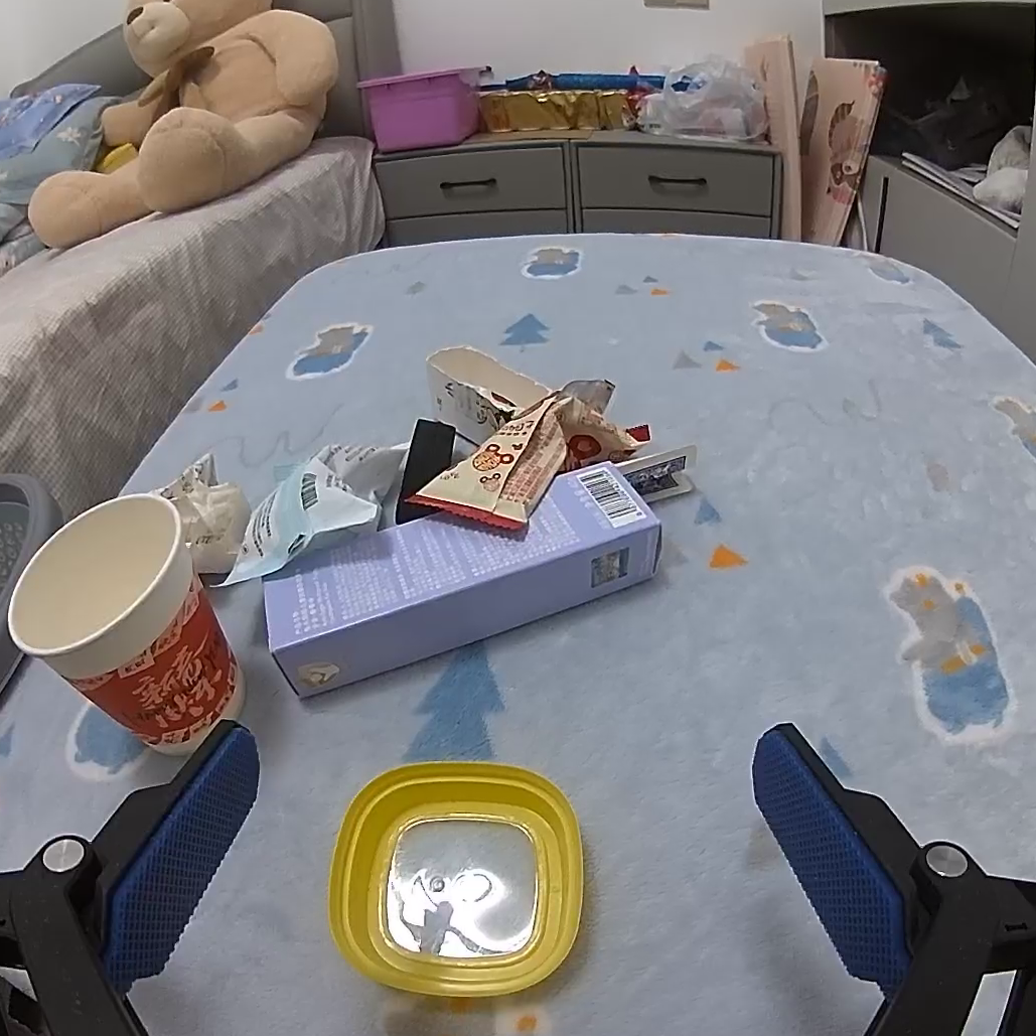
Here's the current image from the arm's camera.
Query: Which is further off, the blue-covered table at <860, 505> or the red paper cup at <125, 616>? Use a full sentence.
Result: Checking the blue-covered table at <860, 505> against the red paper cup at <125, 616>, the farther from the camera turns out to be the blue-covered table.
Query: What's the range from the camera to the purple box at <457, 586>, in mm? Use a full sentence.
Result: The purple box at <457, 586> appears at a camera distance of 213 mm.
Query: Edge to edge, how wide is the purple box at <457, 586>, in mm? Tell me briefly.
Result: Edge to edge, the purple box at <457, 586> spans 50 mm.
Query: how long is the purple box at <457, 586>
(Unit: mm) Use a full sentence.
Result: The estimate for the length of the purple box at <457, 586> is 149 mm.
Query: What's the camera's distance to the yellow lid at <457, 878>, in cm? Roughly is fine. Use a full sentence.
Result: The camera is separated from the yellow lid at <457, 878> by 17 cm.
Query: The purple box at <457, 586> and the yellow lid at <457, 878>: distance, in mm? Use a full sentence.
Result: The Euclidean distance from the purple box at <457, 586> to the yellow lid at <457, 878> measures 98 mm.
